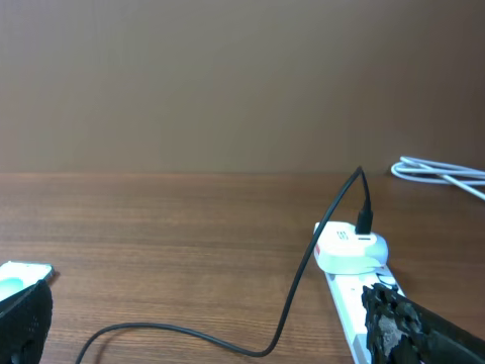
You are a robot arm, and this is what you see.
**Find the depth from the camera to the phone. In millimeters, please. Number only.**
371

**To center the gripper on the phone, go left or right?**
left

